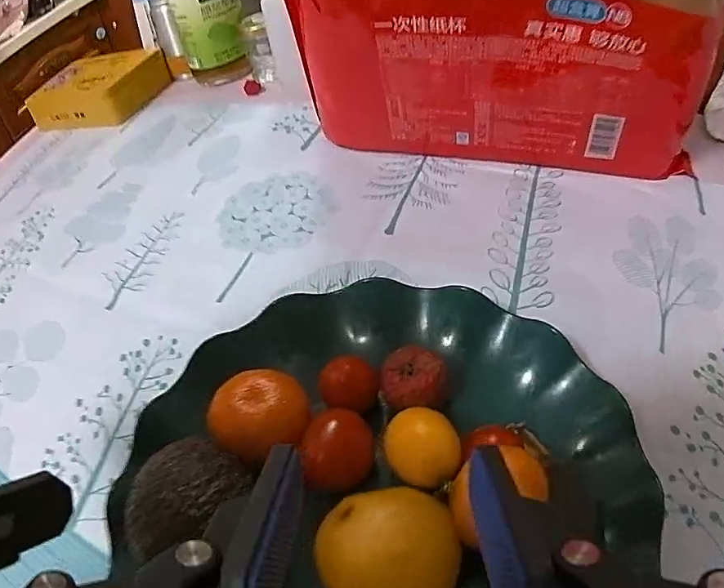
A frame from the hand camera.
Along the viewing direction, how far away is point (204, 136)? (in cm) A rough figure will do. 43 centimeters or so.
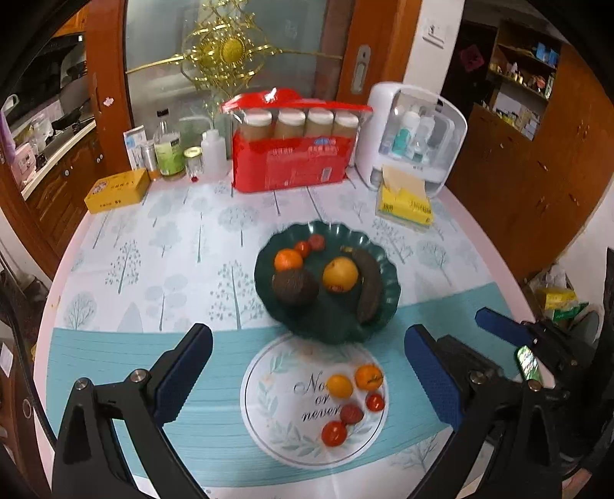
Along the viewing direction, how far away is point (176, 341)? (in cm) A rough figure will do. 30 centimeters or so.
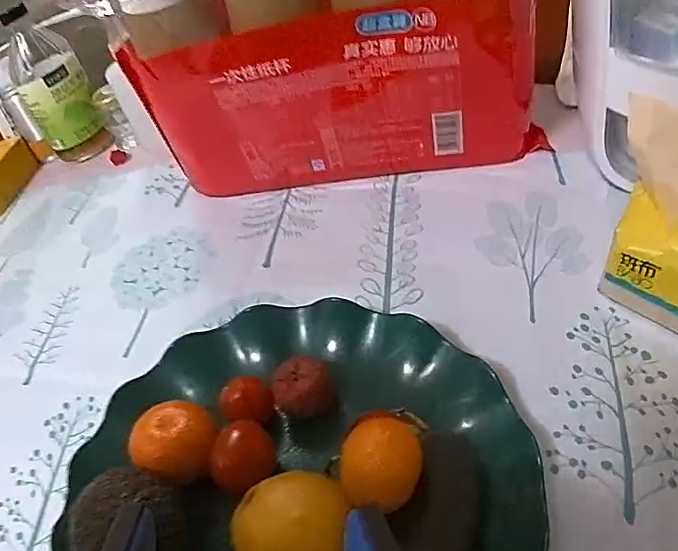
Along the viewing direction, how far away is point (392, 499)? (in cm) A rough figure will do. 20 centimeters or so.
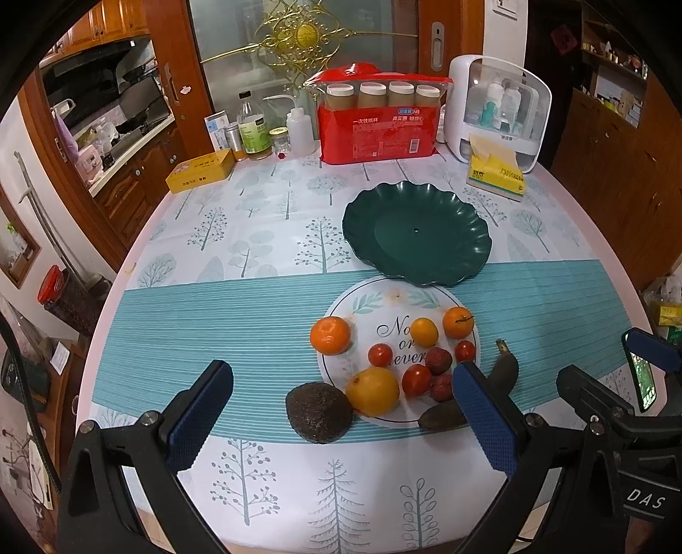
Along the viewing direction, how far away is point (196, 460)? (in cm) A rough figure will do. 23 centimeters or so.
